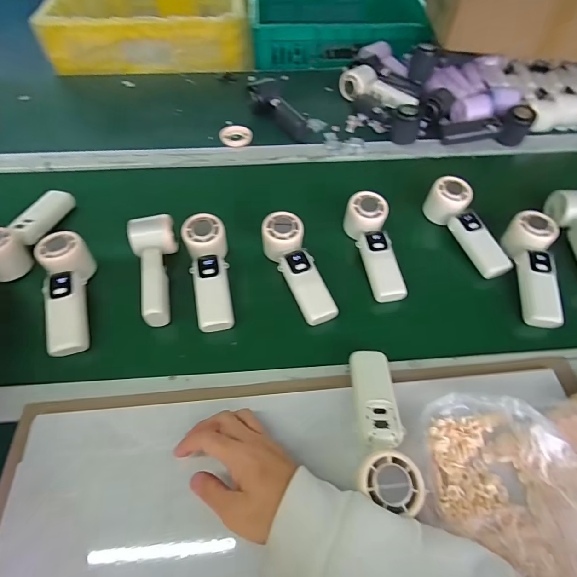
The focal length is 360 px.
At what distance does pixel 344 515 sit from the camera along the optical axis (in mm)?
279

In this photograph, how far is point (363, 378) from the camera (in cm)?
39.2

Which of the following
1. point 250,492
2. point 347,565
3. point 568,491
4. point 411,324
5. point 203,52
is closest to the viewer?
point 347,565

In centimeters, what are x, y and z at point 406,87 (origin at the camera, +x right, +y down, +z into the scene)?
(24.0, -40.8, 72.3)

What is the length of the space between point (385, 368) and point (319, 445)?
4.37 inches

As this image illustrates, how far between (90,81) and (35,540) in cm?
85.9

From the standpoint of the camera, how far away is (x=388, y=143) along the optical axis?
68.3 centimetres

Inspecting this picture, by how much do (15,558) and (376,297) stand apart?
463 mm

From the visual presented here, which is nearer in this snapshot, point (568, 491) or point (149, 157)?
point (568, 491)

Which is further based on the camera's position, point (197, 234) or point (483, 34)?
point (483, 34)

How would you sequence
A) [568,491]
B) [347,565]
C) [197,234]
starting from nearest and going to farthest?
[347,565], [568,491], [197,234]

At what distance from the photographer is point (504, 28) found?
0.718m

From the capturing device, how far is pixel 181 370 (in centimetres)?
44.4

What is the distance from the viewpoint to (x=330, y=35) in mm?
864

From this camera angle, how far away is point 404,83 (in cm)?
73.1

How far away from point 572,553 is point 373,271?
0.341 meters

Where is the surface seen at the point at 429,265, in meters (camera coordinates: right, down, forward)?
(0.238, -0.038, 0.602)

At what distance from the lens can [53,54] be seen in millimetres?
807

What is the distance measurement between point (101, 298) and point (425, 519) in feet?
1.461

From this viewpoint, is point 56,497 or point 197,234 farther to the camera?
point 197,234

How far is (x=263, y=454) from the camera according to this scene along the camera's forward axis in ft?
1.036

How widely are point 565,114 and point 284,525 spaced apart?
861mm

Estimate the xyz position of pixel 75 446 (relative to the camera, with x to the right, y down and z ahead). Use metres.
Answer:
(-0.222, 0.164, 0.371)
